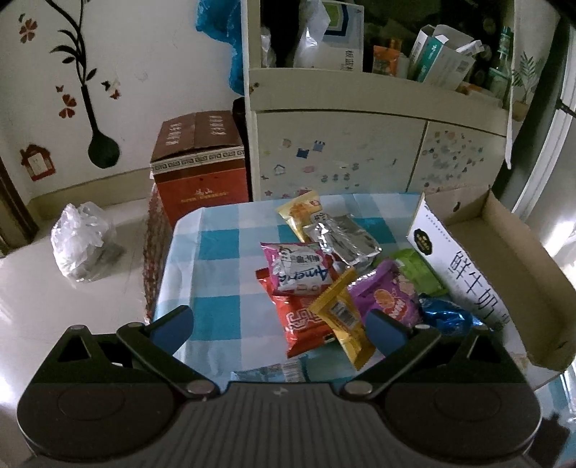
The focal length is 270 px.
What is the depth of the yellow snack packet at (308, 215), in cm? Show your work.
True span ≈ 5.1 cm
Endpoints: (290, 226), (322, 208)
Span in the image = sqrt((322 - 290)^2 + (226 - 208)^2) = 37 px
Depth = focal length * true span / span in the image = 270 * 5.1 / 37 = 37.2 cm
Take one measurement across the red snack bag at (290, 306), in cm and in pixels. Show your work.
True span ≈ 4.2 cm
Endpoints: (277, 312), (316, 297)
Span in the image = sqrt((316 - 277)^2 + (312 - 297)^2) = 42 px
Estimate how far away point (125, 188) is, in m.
0.838
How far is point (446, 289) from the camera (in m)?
0.284
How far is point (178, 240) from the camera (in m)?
0.361
